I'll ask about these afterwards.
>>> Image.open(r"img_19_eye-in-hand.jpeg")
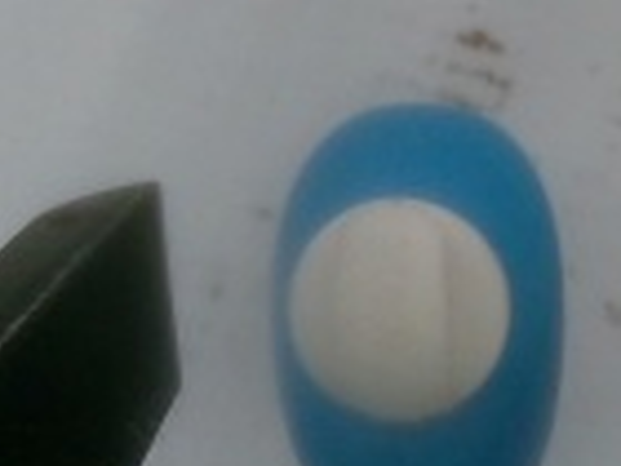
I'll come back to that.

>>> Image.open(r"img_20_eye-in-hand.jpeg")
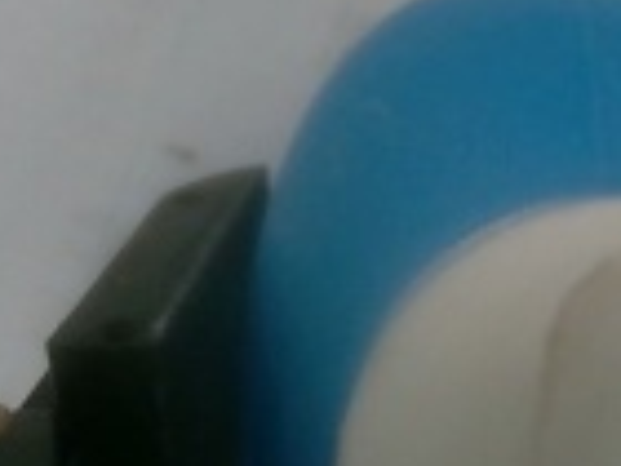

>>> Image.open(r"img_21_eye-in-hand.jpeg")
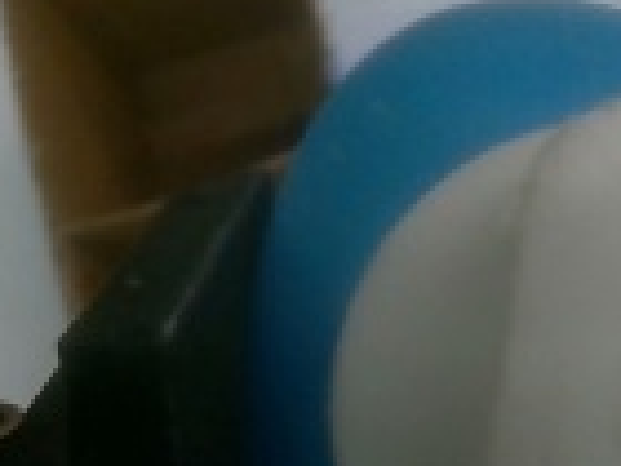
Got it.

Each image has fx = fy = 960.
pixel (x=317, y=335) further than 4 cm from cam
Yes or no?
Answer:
Yes.
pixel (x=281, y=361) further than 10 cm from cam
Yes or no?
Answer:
No.
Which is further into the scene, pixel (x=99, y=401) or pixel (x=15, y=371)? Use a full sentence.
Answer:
Of pixel (x=99, y=401) and pixel (x=15, y=371), the camera is farther from pixel (x=15, y=371).
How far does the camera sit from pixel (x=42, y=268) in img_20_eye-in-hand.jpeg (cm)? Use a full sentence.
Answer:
The camera is separated from pixel (x=42, y=268) in img_20_eye-in-hand.jpeg by 24.4 cm.
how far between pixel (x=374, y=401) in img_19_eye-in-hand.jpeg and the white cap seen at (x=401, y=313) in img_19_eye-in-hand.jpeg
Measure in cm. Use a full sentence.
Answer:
Pixel (x=374, y=401) in img_19_eye-in-hand.jpeg and the white cap seen at (x=401, y=313) in img_19_eye-in-hand.jpeg are 1.5 cm apart.
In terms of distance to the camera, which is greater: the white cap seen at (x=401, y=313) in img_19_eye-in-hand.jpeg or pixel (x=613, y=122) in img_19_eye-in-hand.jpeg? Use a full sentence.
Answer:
Of the two, the white cap seen at (x=401, y=313) in img_19_eye-in-hand.jpeg and pixel (x=613, y=122) in img_19_eye-in-hand.jpeg, the farther is pixel (x=613, y=122) in img_19_eye-in-hand.jpeg.
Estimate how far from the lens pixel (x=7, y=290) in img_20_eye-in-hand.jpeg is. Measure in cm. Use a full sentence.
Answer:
The camera sees pixel (x=7, y=290) in img_20_eye-in-hand.jpeg at a depth of 24.5 cm.
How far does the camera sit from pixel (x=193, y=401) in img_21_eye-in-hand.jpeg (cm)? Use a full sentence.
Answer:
Looking through the camera, pixel (x=193, y=401) in img_21_eye-in-hand.jpeg is about 7.9 cm away.
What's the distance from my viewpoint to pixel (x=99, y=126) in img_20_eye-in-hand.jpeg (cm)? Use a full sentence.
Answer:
The z-distance from the camera to pixel (x=99, y=126) in img_20_eye-in-hand.jpeg is 23.9 cm.
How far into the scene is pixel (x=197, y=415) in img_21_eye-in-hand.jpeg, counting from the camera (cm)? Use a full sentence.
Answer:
The camera sees pixel (x=197, y=415) in img_21_eye-in-hand.jpeg at a depth of 8.0 cm.
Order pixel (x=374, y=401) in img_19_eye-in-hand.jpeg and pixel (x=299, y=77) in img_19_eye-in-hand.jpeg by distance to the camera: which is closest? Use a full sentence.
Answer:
Comparing pixel (x=374, y=401) in img_19_eye-in-hand.jpeg and pixel (x=299, y=77) in img_19_eye-in-hand.jpeg, the smaller distance from the camera belongs to pixel (x=374, y=401) in img_19_eye-in-hand.jpeg.
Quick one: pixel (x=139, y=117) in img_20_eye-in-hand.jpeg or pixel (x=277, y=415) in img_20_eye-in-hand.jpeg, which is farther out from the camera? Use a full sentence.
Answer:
Ranking pixel (x=277, y=415) in img_20_eye-in-hand.jpeg and pixel (x=139, y=117) in img_20_eye-in-hand.jpeg by depth, the farther comes out as pixel (x=139, y=117) in img_20_eye-in-hand.jpeg.
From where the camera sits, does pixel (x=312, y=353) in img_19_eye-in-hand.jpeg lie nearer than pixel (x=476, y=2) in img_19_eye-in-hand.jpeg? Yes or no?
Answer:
Yes.
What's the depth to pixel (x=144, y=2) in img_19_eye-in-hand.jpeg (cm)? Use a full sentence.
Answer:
Looking through the camera, pixel (x=144, y=2) in img_19_eye-in-hand.jpeg is about 34.4 cm away.
